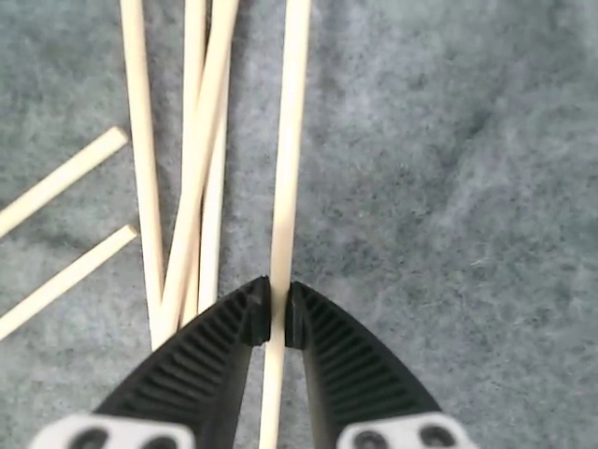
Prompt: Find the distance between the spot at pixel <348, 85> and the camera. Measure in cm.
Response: 12.4

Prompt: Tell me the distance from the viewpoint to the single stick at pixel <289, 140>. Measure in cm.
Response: 11.6

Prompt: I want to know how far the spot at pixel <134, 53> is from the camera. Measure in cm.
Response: 12.3

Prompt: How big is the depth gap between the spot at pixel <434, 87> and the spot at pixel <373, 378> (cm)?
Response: 3.4

